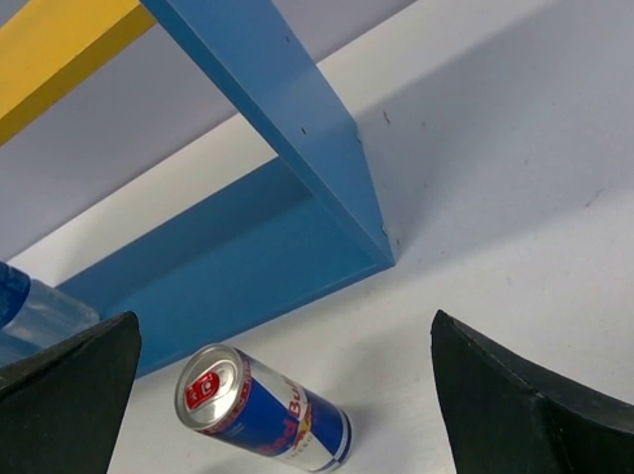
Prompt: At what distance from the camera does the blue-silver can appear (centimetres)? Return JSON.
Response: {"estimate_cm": 29.5}

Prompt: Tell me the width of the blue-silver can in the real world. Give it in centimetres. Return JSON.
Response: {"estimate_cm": 4.9}

